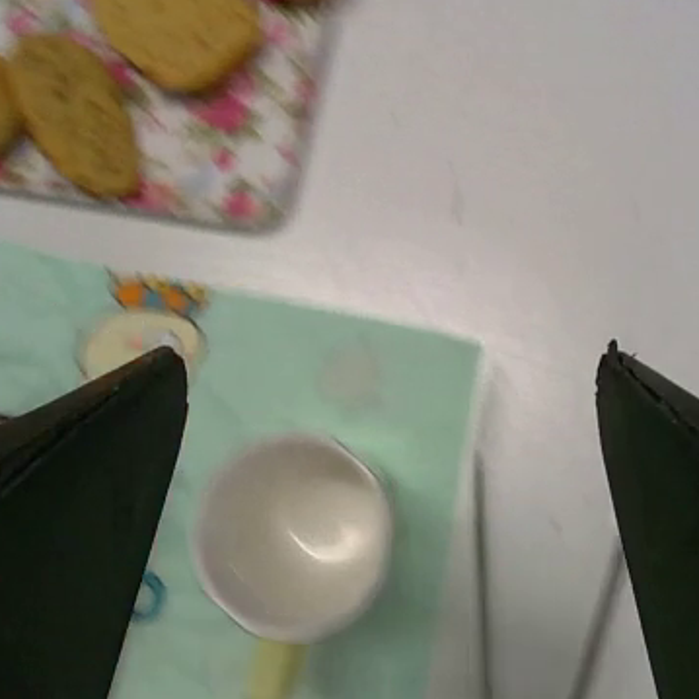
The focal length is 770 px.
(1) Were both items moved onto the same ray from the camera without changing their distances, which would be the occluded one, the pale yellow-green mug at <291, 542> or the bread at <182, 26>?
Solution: The bread
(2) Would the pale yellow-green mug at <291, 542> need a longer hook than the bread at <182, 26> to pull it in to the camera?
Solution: No
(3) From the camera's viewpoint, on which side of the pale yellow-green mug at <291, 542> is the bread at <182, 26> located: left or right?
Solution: Left
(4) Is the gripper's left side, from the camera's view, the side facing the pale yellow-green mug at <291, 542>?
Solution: Yes
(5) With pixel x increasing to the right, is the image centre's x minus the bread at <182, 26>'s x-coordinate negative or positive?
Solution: Positive
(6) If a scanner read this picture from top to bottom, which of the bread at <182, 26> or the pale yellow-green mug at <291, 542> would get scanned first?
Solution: The bread
